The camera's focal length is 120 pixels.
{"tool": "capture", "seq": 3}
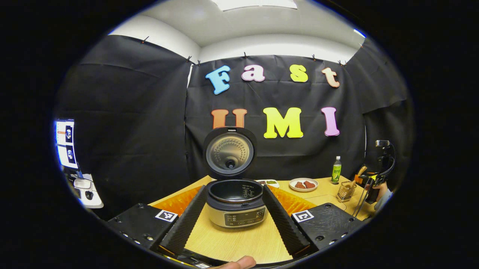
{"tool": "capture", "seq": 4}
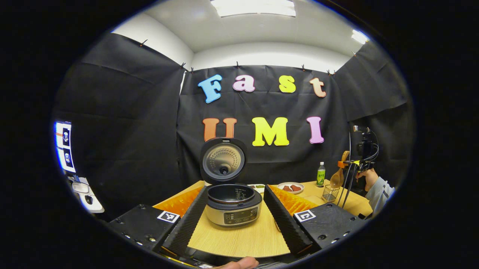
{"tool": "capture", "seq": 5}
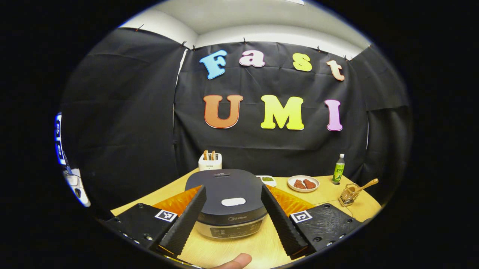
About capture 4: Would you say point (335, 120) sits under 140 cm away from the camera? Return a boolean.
True

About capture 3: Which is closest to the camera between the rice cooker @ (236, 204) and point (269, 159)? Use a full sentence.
Of the rice cooker @ (236, 204) and point (269, 159), nearest the camera position is the rice cooker @ (236, 204).

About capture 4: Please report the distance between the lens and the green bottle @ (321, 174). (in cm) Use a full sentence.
The estimated depth of the green bottle @ (321, 174) from the camera is 60.7 cm.

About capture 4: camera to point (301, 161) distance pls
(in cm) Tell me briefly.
Point (301, 161) sits 95.8 cm from the camera.

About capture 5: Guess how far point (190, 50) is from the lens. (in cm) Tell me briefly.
Point (190, 50) sits 85.6 cm from the camera.

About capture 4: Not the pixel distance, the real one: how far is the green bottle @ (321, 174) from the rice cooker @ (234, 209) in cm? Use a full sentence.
The green bottle @ (321, 174) and the rice cooker @ (234, 209) sit about 63.6 cm from each other.

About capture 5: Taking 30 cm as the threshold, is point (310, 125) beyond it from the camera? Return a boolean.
True

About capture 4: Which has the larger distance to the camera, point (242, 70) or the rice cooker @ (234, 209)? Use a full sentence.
Of point (242, 70) and the rice cooker @ (234, 209), the camera is farther from point (242, 70).

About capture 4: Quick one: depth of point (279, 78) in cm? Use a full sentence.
Relative to the camera, point (279, 78) sits at a depth of 104.0 cm.

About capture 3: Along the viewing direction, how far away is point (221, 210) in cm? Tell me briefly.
The depth of point (221, 210) is 26.4 cm.

